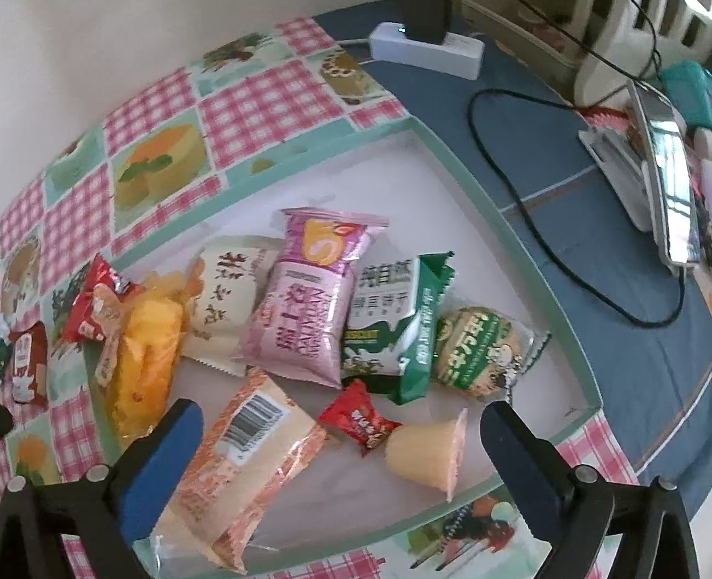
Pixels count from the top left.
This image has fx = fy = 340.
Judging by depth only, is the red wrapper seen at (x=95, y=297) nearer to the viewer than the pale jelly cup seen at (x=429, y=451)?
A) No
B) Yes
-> A
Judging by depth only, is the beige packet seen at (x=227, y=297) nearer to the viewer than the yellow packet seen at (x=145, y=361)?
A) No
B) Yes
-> A
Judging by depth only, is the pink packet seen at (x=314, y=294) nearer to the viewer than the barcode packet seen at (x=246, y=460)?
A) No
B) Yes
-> A
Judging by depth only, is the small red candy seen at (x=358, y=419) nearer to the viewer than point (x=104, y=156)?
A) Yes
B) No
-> A
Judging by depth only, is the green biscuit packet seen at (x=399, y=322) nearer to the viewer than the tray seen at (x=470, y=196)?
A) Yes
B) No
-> A
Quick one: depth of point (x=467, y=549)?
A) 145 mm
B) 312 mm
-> A
